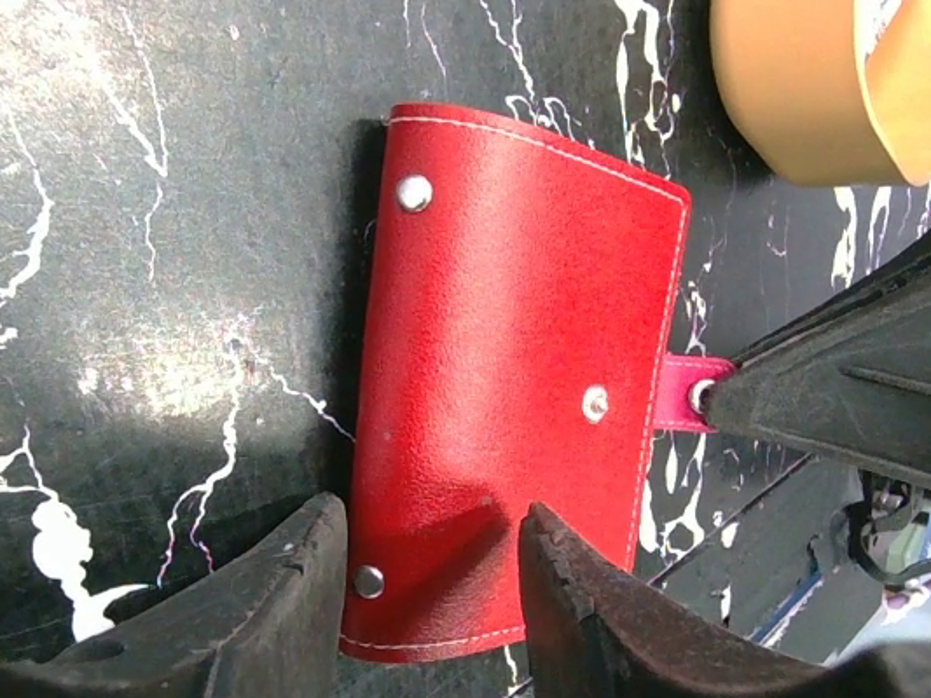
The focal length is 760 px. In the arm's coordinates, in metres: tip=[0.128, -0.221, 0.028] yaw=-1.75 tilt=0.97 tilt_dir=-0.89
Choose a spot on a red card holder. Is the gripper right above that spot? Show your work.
Red card holder: at (528, 227)
Where the gripper would land: (428, 515)
Error right in the image ≈ 0.017 m
Error up in the image ≈ 0.055 m
Image right, in the arm's axes = (cos(yaw), sin(yaw)) = (cos(-1.75), sin(-1.75)) = (-0.178, -0.984)
Image up, in the arm's axes = (-sin(yaw), cos(yaw)) = (0.984, -0.178)
Move = error right × image right + error up × image up = 0.017 × (-0.178, -0.984) + 0.055 × (0.984, -0.178) = (0.051, -0.027) m
Goal = tip + move = (0.128, -0.221) + (0.051, -0.027) = (0.179, -0.248) m
Length of the move = √(0.051² + (-0.027)²) = 0.058 m
Lined up (within 0.02 m)? 0.058 ≥ 0.02, so no
